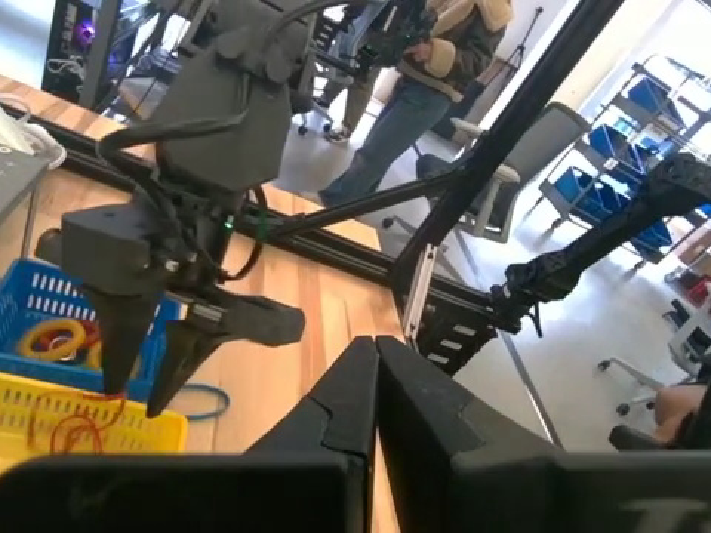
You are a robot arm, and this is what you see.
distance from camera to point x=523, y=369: 2.7 m.
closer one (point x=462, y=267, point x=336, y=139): Point x=462, y=267.
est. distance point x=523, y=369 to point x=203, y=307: 2.7 m.
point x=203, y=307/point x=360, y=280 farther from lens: Point x=360, y=280.
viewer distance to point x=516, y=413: 2.4 m.
